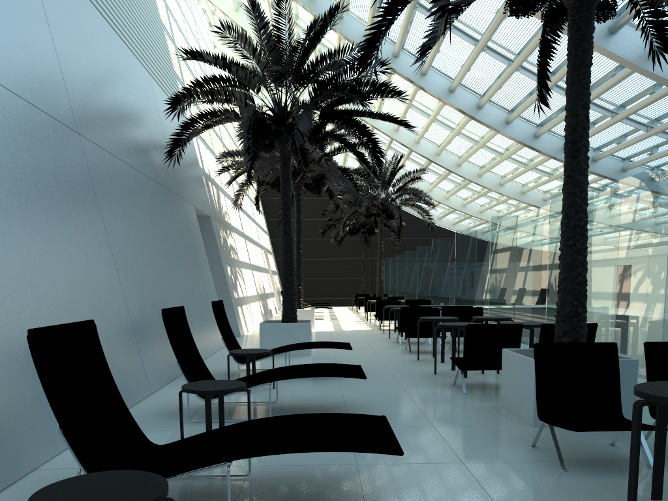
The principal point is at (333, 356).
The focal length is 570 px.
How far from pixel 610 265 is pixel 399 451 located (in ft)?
18.2

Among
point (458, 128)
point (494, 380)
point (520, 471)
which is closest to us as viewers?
point (520, 471)

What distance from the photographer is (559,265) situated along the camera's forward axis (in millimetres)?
5923

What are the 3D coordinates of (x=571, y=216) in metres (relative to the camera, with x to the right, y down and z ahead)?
(2.40, -1.42, 5.75)

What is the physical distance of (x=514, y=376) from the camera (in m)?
6.00

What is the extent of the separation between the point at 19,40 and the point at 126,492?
5.62 meters

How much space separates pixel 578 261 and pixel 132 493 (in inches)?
196

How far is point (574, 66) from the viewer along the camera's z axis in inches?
221

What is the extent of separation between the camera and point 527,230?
406 inches

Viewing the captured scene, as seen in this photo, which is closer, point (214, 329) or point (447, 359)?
point (447, 359)

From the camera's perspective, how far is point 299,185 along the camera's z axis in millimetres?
16778

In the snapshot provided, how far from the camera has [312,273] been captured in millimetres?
35847

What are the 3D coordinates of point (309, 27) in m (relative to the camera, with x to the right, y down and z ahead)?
(-0.41, -5.47, 9.46)

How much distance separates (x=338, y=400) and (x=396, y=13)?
4.33 meters

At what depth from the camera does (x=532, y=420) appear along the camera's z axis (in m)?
5.49

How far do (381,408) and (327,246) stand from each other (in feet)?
99.2

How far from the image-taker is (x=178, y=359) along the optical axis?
18.6 ft

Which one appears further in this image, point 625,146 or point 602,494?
point 625,146

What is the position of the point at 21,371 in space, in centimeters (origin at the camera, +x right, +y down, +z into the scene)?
(-244, 12, 444)

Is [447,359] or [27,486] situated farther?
[447,359]

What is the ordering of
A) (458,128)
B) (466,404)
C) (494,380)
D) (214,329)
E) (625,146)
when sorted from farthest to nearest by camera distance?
1. (458,128)
2. (625,146)
3. (214,329)
4. (494,380)
5. (466,404)

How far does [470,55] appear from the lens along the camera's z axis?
1438cm

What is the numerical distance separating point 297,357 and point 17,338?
6.69 metres
